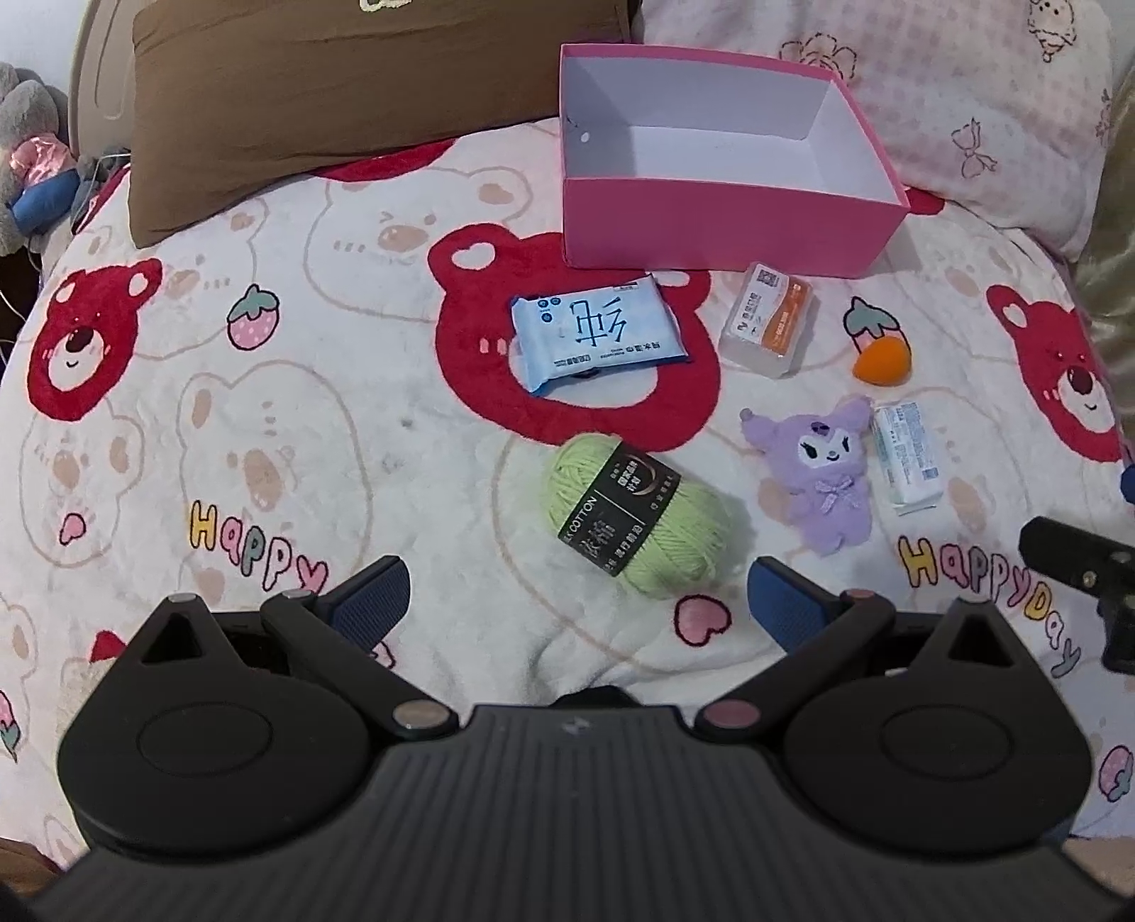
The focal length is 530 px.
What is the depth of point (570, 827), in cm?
4.2
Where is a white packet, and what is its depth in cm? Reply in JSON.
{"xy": [909, 454], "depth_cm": 35.4}
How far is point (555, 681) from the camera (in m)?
0.320
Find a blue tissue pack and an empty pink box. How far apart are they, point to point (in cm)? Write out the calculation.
Blue tissue pack: pixel (596, 331), depth ≈ 39.8 cm
Empty pink box: pixel (717, 224), depth ≈ 38.0 cm
Gap across the image ≈ 12.8 cm
Depth gap = 39.8 − 38.0 = 1.8 cm
Total distance = √(gap across the image² + depth gap²) = √(12.8² + 1.8²) = 12.9 cm
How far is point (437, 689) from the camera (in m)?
0.309
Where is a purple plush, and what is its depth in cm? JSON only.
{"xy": [822, 472], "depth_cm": 34.8}
